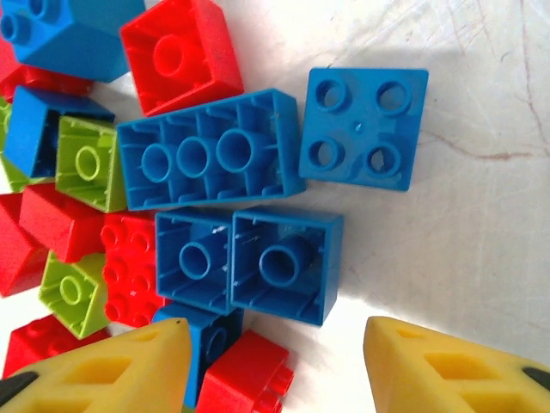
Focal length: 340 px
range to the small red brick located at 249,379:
114 millimeters
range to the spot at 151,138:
126 millimeters
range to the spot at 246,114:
108 millimeters
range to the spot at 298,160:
109 millimeters
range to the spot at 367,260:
115 millimeters
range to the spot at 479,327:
104 millimeters
